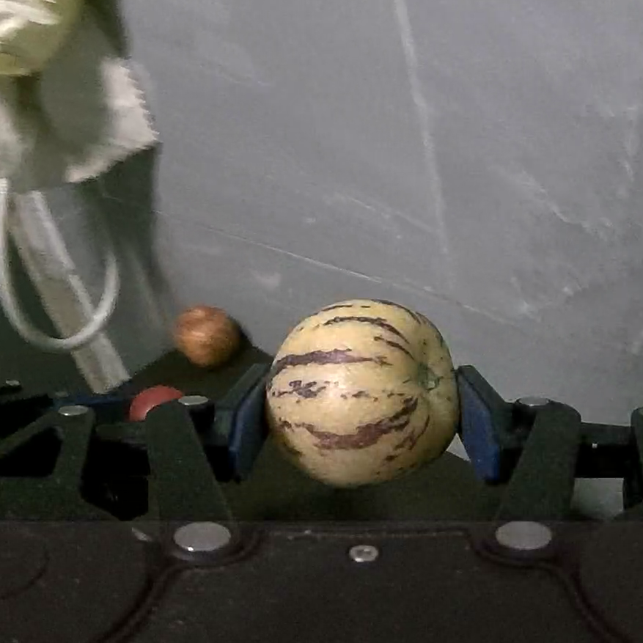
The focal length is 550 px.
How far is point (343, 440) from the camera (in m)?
0.111
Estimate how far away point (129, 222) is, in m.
0.712
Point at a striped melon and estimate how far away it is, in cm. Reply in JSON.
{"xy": [364, 401], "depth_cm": 11.1}
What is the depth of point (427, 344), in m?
0.127
